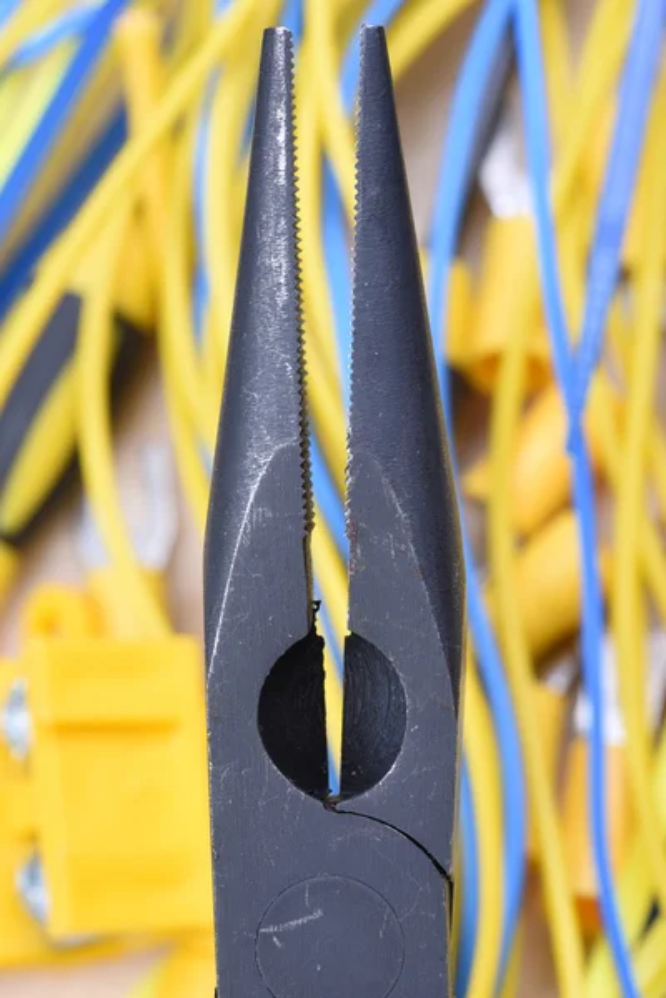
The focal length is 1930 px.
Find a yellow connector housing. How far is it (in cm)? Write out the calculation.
Location: (120, 785)
Edges: (107, 639), (134, 932)
Apparent size = √((134 − 107)² + (932 − 639)²) = 294 px
Real size ≈ 2.9 cm
Depth = focal length × real size / apparent size = 1930 × 2.9 / 294 = 19.0 cm
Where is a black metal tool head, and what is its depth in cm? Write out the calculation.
Location: (395, 508)
Edges: (368, 29), (448, 874)
Apparent size = √((448 − 368)² + (874 − 29)²) = 849 px
Real size ≈ 6.4 cm
Depth = focal length × real size / apparent size = 1930 × 6.4 / 849 = 14.5 cm
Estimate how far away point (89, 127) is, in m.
0.210
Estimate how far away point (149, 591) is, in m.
0.198
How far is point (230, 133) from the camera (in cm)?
19.8
